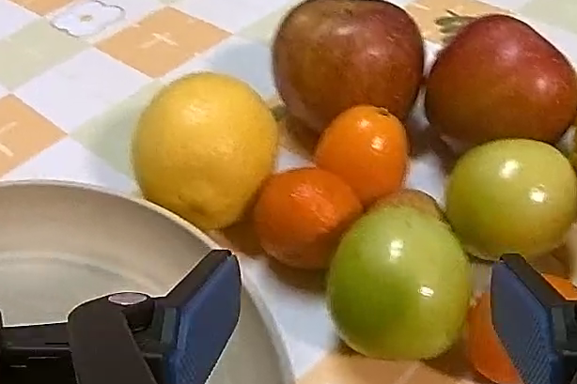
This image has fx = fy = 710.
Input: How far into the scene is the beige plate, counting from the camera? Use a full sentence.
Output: The camera is separated from the beige plate by 0.239 meters.
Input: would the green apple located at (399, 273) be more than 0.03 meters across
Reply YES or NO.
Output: YES
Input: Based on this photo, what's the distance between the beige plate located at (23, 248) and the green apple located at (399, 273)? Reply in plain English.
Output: Straight-line distance, the beige plate located at (23, 248) to the green apple located at (399, 273): 0.143 meters.
